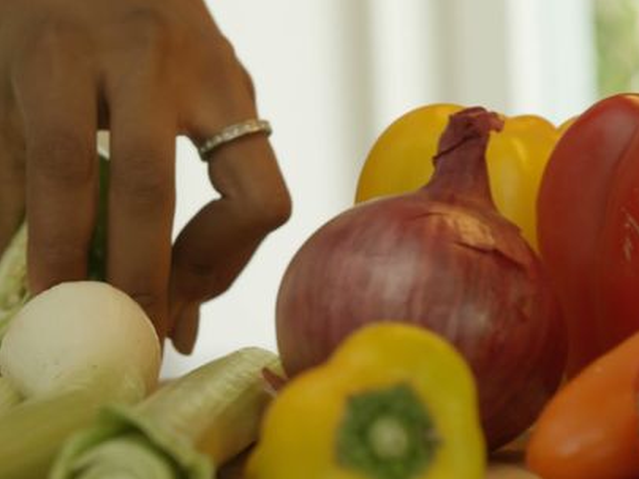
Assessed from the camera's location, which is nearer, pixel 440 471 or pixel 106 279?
pixel 440 471

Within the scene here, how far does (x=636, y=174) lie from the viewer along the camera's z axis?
721mm

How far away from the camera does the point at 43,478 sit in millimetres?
554

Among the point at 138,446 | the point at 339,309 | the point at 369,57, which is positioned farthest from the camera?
the point at 369,57

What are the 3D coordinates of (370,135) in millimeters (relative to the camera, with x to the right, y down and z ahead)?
(86, -175, 3127)

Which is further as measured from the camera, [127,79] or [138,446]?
[127,79]

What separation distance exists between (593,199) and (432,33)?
2.42 metres

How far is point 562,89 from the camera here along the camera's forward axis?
3.29 meters

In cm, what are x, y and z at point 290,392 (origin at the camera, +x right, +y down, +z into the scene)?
(-1, 4, 54)

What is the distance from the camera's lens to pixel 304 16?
3176 mm

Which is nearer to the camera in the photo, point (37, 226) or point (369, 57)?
point (37, 226)

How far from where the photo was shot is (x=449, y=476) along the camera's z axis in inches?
20.3

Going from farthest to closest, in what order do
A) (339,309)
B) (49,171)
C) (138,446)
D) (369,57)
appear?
(369,57) > (49,171) > (339,309) > (138,446)

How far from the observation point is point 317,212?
3053 mm

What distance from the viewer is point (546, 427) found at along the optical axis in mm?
596

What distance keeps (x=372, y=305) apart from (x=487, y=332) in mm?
41

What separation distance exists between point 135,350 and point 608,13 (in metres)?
4.25

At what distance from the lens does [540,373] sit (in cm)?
67

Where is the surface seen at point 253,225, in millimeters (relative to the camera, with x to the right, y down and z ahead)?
(-31, -7, 875)

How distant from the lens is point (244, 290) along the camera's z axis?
2.71m

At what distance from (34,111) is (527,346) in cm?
28

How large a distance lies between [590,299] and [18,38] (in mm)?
290

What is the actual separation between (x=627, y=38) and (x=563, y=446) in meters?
4.39
